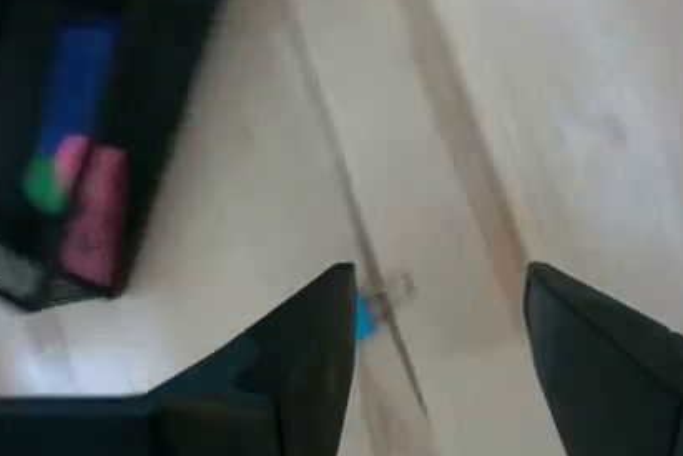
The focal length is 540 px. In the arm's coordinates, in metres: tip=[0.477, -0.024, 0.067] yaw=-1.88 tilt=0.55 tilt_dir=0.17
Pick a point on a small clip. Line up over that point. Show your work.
Small clip: at (386, 292)
Spot straight below the gripper: (475, 279)
Gap right in the picture ≈ -0.028 m
Gap up in the picture ≈ -0.004 m
Picture right, in the arm's axes = (cos(yaw), sin(yaw)) = (cos(-1.88), sin(-1.88)) = (-0.304, -0.953)
Picture up, in the arm's axes = (-sin(yaw), cos(yaw)) = (0.953, -0.304)
Move = gap right * picture right + gap up * picture up = -0.028 * (-0.304, -0.953) + (-0.004) * (0.953, -0.304) = (0.005, 0.028) m
Target = tip + move = (0.477, -0.024) + (0.005, 0.028) = (0.482, 0.004) m
Distance to move = sqrt(0.005^2 + 0.028^2) = 0.028 m
Lined up already (within 0.02 m)? 0.028 >= 0.02, so no
